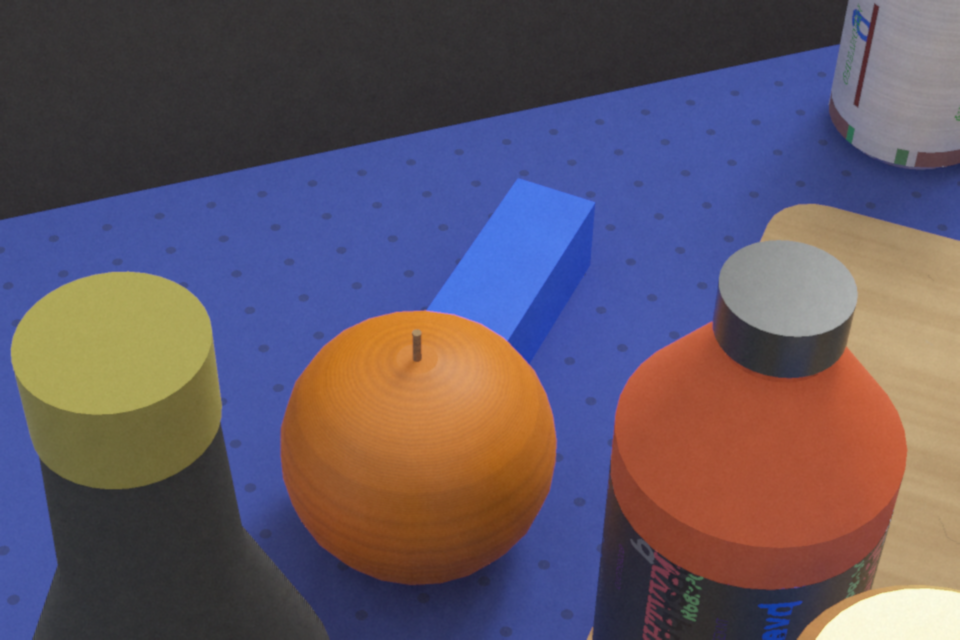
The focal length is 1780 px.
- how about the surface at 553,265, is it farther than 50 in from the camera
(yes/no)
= no
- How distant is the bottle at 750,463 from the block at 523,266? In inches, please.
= 7.6
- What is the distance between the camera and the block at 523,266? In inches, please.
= 22.6
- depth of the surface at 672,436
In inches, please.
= 15.8
